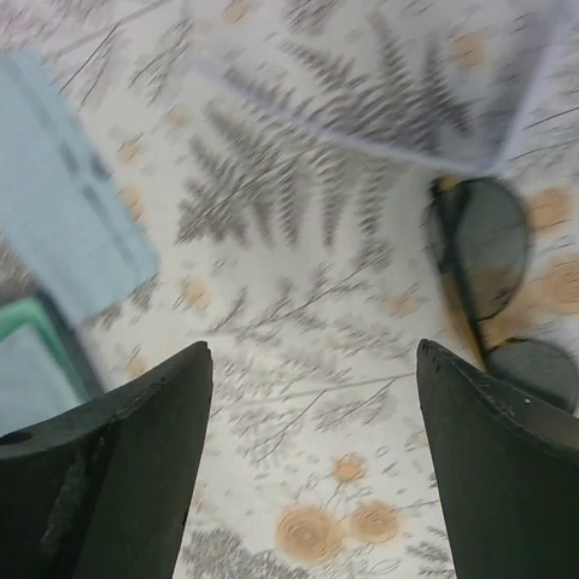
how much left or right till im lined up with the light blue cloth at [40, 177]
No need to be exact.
left: 15 centimetres
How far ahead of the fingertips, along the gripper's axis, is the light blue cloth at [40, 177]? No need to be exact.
13 centimetres
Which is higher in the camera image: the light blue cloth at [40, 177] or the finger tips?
the light blue cloth at [40, 177]
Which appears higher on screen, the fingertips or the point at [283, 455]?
the fingertips
